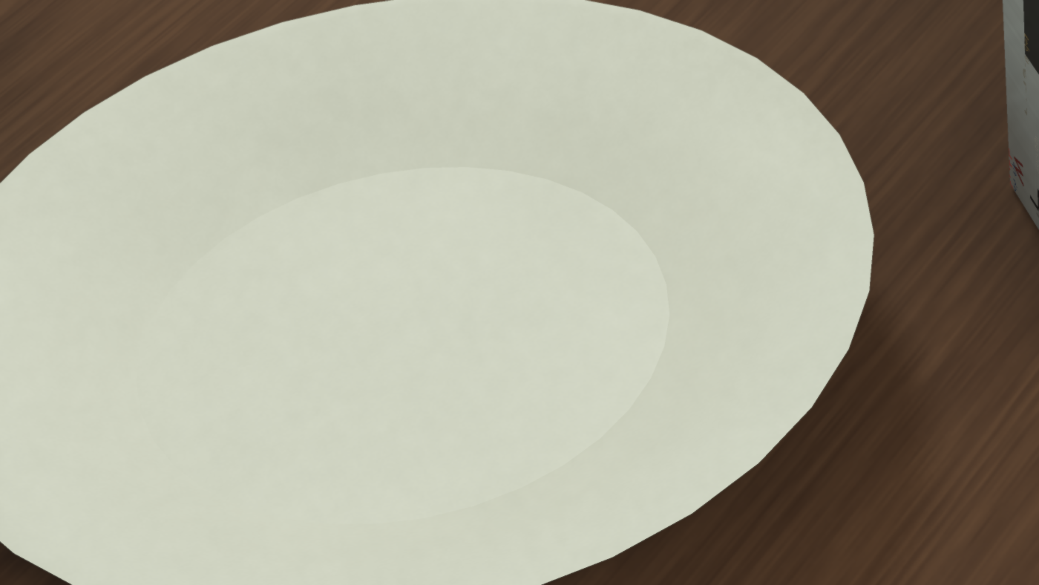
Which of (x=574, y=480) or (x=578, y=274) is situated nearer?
(x=574, y=480)

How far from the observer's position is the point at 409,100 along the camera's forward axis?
590 millimetres

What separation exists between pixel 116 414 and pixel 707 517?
0.116 m

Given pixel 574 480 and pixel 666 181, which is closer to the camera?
pixel 574 480

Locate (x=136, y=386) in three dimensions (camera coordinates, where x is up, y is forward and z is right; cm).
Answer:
(-1.8, 54.2, -7.4)

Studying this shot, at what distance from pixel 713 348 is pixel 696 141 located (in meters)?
0.059

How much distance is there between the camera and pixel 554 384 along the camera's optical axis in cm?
52.5

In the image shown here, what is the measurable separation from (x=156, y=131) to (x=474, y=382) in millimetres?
101

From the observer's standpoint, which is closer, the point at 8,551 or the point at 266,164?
the point at 8,551

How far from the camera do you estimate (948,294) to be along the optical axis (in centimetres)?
53.5

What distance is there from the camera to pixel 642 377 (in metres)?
0.523

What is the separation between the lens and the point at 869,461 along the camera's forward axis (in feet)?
1.652

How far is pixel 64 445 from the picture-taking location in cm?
52.1

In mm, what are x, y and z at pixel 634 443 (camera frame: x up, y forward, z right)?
(-27, 504, 20)

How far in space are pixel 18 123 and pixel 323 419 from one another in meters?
0.136

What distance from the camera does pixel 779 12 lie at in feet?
2.014

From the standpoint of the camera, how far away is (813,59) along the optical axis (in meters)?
0.599
